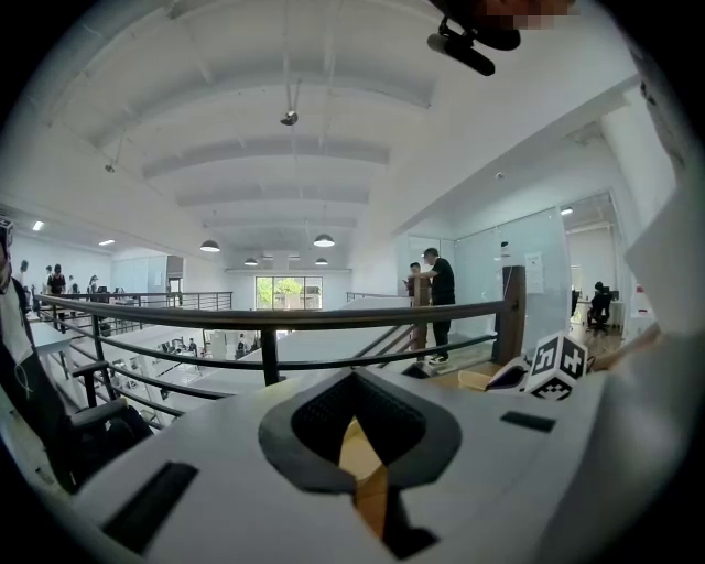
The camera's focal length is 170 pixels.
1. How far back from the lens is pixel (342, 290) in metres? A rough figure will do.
Looks like 5.9 m.
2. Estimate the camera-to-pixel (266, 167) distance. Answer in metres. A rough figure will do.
About 2.9 m.
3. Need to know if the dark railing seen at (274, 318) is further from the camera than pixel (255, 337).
No.
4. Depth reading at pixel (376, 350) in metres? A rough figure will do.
It's about 2.3 m away.
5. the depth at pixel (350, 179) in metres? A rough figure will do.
Pixel (350, 179) sits about 3.5 m away.
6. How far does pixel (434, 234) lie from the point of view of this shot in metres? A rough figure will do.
Estimated at 3.7 m.
